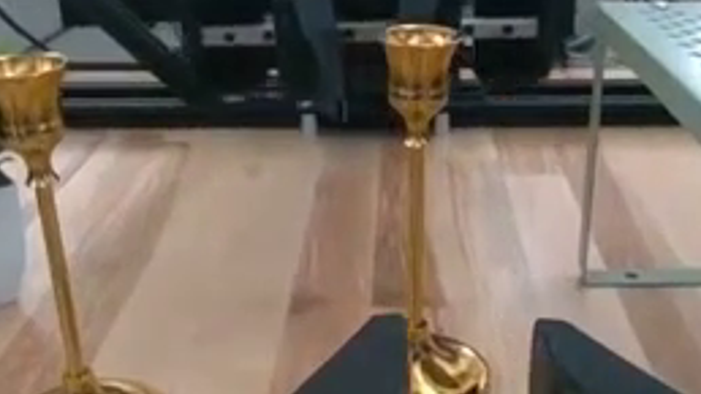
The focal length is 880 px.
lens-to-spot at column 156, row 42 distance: 726 millimetres.
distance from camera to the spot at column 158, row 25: 1084 millimetres.
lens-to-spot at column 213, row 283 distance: 496 millimetres.
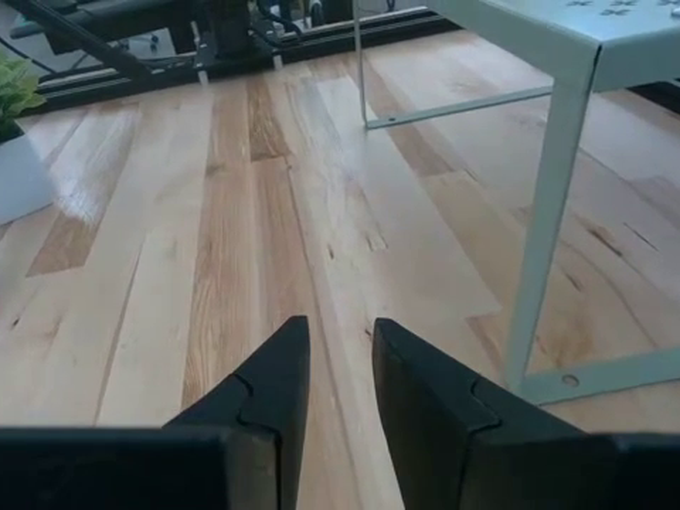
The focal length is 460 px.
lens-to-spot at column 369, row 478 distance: 194 millimetres.
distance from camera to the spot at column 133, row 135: 525 millimetres.
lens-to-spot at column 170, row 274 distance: 313 millimetres.
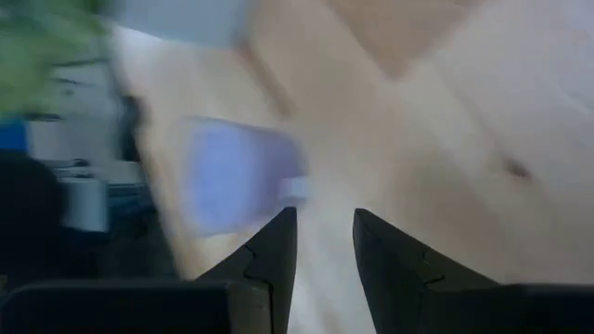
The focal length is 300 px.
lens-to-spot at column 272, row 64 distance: 159 millimetres.
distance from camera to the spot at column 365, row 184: 125 millimetres.
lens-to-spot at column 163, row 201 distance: 236 millimetres.
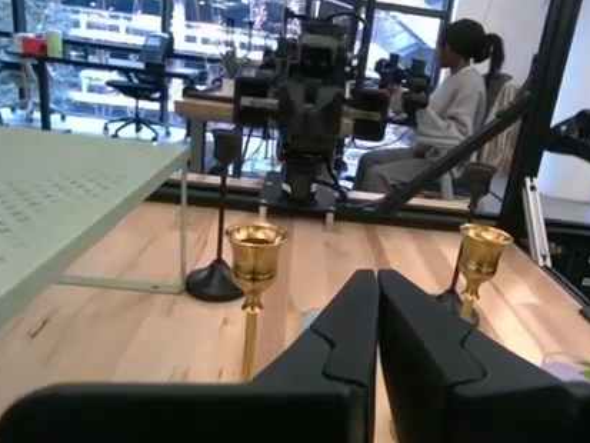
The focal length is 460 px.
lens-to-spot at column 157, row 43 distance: 3366 millimetres.
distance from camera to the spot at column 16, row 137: 424 millimetres.
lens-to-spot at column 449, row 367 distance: 61 millimetres.
